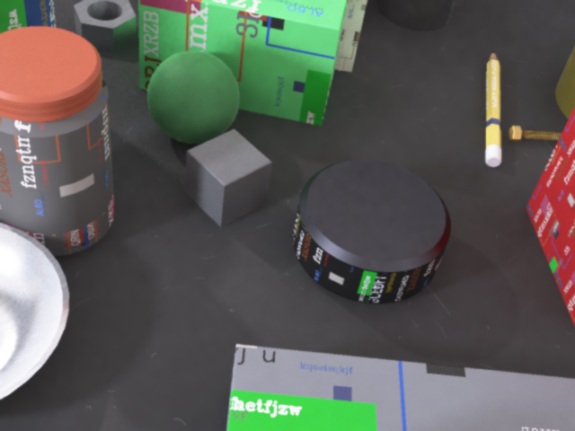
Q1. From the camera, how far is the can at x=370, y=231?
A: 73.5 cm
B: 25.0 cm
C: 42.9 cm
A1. C

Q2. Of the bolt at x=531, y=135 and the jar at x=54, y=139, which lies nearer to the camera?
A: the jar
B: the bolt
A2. A

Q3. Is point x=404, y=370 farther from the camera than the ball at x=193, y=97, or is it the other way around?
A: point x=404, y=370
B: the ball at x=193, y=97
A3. B

